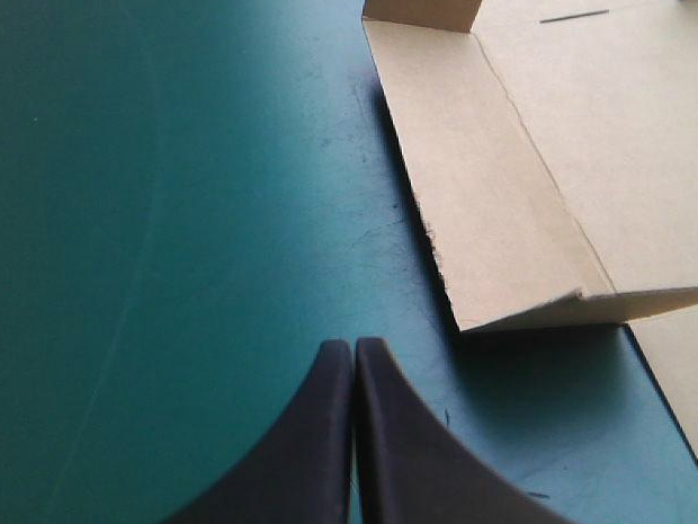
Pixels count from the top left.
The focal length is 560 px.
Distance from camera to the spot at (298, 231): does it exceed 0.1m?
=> yes
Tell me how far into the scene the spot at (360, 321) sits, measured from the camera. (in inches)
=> 11.7in
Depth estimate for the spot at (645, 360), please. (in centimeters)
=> 27.6cm
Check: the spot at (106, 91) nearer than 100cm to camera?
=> yes
